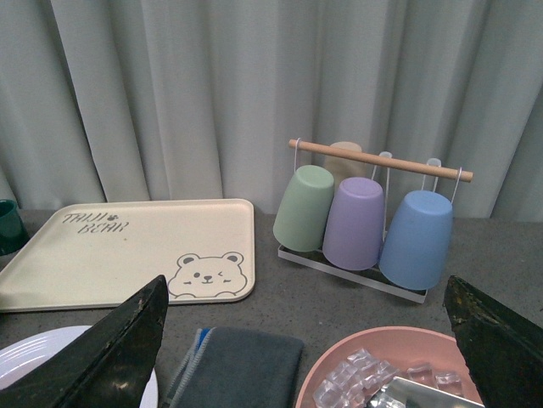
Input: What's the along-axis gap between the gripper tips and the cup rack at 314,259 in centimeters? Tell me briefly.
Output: Something like 33.5 centimeters.
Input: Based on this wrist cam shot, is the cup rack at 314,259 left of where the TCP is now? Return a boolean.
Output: False
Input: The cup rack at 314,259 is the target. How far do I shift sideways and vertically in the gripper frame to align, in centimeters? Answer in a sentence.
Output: Go 5.6 centimeters right and 25.9 centimeters down.
